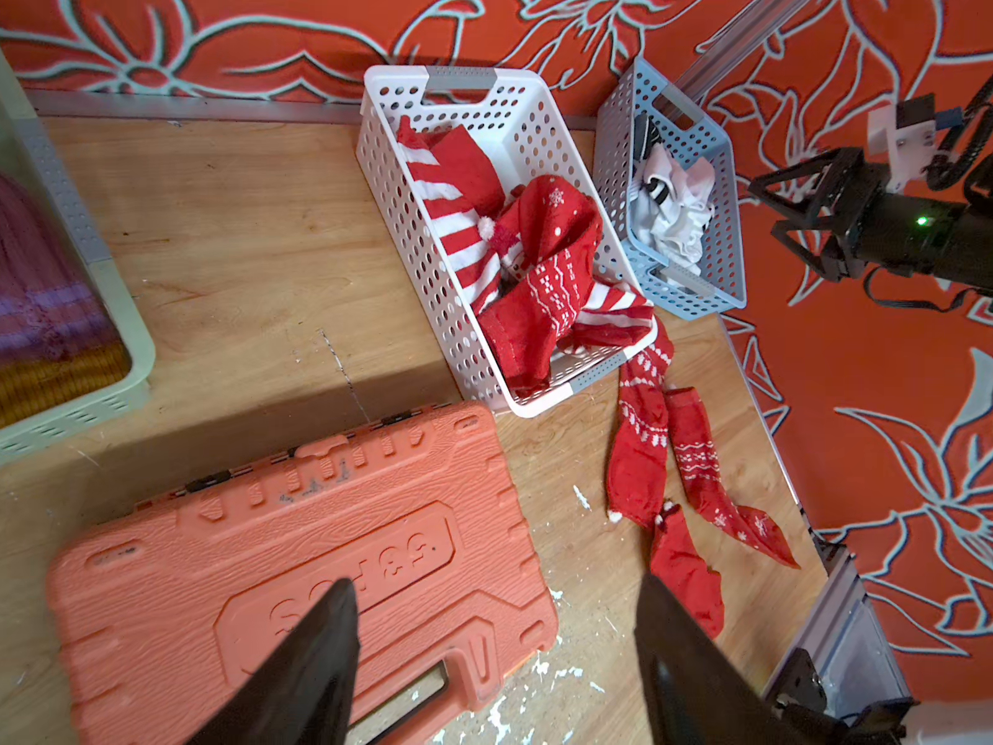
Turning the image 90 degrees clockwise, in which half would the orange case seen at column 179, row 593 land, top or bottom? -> top
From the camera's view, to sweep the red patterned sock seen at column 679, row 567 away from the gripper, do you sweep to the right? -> yes
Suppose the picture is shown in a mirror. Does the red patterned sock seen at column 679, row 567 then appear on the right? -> no
